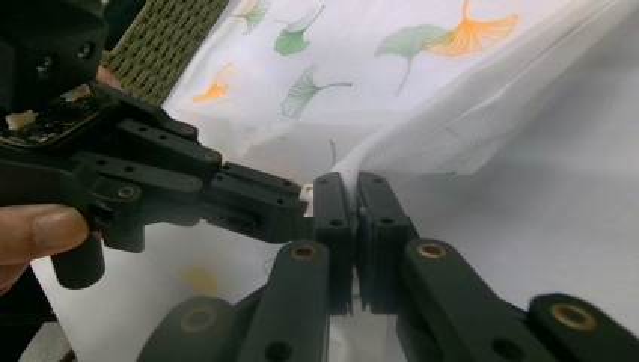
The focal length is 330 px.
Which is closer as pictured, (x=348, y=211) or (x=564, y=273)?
(x=348, y=211)

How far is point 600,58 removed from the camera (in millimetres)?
160

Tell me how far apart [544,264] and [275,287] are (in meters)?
0.129

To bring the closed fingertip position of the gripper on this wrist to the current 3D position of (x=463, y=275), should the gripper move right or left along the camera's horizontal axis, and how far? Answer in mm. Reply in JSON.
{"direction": "right", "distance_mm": 19}

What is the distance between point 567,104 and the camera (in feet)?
0.521

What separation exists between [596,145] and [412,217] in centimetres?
8.7

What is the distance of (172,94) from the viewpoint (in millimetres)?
404

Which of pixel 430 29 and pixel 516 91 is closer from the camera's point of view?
pixel 516 91

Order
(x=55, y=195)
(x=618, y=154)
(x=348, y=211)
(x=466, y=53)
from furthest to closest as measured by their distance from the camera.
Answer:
(x=466, y=53)
(x=618, y=154)
(x=55, y=195)
(x=348, y=211)

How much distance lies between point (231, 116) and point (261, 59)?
0.068 meters

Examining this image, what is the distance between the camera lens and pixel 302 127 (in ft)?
0.831

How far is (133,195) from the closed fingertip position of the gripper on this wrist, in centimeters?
7.7

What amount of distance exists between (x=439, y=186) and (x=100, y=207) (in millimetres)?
156

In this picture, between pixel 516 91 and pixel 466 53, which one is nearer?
pixel 516 91

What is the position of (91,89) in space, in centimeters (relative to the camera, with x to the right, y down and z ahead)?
(-10.9, -4.4, 15.6)

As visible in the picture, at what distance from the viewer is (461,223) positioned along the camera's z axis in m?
0.161

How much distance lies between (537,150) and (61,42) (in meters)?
0.211

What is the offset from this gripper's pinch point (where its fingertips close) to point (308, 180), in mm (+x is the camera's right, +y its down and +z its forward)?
(-16, -7, 113)

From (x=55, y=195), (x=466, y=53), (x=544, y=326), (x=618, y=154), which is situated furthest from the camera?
(x=466, y=53)

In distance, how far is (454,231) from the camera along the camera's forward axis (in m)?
0.161

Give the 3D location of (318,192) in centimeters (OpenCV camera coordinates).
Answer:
(0.0, 0.4, 10.1)

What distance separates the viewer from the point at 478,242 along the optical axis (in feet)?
0.504

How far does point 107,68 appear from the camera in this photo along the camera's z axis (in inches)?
14.16

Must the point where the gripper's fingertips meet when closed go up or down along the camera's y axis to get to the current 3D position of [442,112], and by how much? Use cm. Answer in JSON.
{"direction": "up", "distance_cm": 3.5}

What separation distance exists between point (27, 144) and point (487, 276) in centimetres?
19.5

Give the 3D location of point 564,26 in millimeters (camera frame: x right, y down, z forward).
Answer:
(106, -66, 140)

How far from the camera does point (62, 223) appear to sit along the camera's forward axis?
11.8 cm
